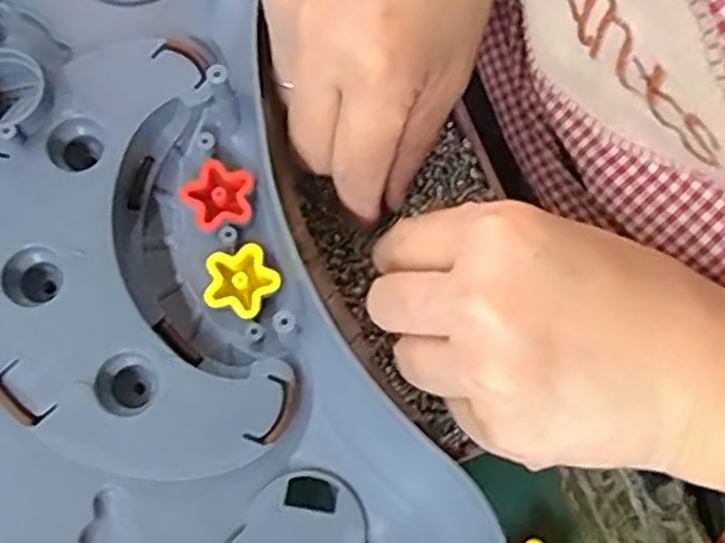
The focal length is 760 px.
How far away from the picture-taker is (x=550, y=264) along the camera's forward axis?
7.90 inches

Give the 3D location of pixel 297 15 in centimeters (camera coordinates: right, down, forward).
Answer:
(-2.0, -7.9, 23.2)

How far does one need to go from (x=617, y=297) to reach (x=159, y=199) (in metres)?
0.175

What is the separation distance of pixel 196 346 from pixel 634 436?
0.506ft

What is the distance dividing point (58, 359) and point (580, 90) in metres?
0.191

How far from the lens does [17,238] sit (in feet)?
0.861

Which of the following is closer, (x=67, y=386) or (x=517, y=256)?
(x=517, y=256)

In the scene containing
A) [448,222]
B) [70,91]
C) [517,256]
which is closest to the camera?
[517,256]

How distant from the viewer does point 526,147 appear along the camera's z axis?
11.92 inches

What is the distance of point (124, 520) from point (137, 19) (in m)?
0.185

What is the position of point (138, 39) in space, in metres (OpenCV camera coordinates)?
(-0.085, -0.088, 0.286)

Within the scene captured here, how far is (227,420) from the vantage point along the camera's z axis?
25.1 centimetres

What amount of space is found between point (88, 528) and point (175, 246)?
0.338ft

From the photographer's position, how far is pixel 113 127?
0.899 ft

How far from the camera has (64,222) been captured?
26.5cm

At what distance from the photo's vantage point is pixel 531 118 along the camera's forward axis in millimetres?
298

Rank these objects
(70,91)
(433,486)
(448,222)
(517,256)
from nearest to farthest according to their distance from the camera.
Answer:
(517,256), (448,222), (433,486), (70,91)

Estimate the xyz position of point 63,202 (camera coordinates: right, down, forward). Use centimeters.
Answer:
(-10.5, -2.4, 26.7)

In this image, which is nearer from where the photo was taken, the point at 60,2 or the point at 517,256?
the point at 517,256

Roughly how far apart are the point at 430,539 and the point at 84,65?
8.19 inches

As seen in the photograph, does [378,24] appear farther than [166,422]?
No

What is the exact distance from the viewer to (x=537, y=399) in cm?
20.0

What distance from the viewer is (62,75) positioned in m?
0.279
